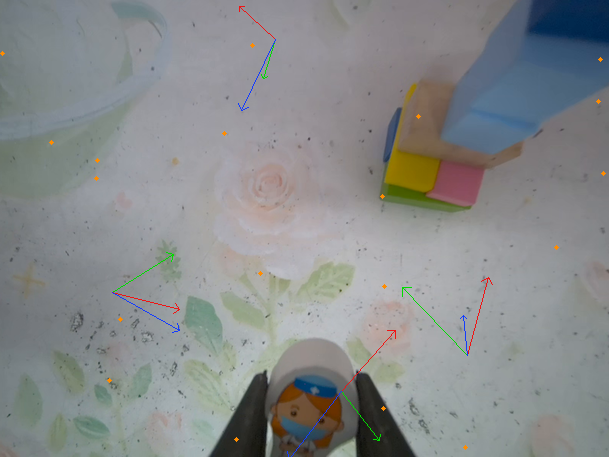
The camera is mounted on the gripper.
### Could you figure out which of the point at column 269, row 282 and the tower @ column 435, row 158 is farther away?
the point at column 269, row 282

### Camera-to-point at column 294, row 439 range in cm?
8.1 centimetres

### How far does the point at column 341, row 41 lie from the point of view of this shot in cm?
22.0 centimetres

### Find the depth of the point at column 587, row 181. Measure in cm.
19.9 centimetres

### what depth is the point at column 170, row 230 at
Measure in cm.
23.4 centimetres

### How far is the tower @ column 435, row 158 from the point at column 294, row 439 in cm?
16.3 centimetres

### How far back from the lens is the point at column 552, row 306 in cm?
20.0 centimetres

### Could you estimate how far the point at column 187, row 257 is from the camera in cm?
23.2 centimetres

